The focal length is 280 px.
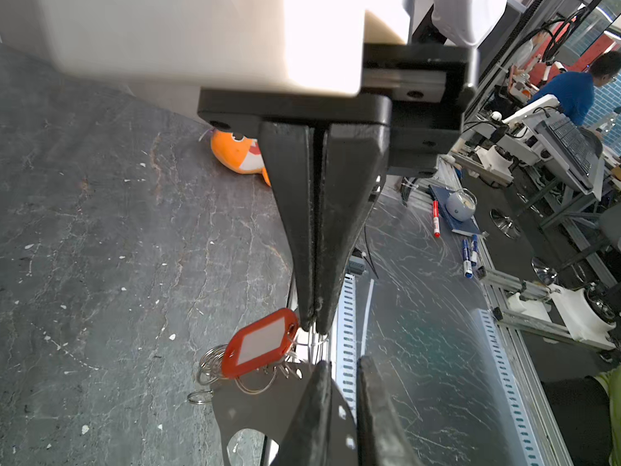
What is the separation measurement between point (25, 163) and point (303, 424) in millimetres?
643

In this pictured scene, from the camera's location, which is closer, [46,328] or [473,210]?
[46,328]

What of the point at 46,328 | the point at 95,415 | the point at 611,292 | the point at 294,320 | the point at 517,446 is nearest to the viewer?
the point at 294,320

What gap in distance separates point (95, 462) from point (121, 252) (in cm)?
24.7

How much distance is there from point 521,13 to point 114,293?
835 mm

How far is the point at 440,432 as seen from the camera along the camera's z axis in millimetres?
460

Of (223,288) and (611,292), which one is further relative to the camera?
(611,292)

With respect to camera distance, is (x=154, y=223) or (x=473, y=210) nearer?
(x=154, y=223)

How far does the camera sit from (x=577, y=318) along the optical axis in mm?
684

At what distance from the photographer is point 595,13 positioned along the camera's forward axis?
374mm

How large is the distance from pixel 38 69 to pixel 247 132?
0.791 metres

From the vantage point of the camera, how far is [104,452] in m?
0.346

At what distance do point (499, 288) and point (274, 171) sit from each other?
2.750 ft

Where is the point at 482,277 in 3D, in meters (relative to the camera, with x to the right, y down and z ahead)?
(0.468, 0.113, 0.713)

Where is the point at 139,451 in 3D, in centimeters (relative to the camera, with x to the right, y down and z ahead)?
(-18.6, 22.6, 35.3)

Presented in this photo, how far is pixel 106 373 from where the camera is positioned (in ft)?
1.260

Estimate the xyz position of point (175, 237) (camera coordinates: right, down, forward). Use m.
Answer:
(-0.226, 0.005, 0.515)

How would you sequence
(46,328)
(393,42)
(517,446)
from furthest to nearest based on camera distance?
1. (517,446)
2. (46,328)
3. (393,42)

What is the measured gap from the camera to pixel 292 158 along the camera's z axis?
0.098m

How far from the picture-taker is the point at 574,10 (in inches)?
17.96

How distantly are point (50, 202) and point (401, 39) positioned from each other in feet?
1.903

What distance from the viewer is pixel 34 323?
392 mm

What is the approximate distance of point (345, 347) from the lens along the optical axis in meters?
0.493
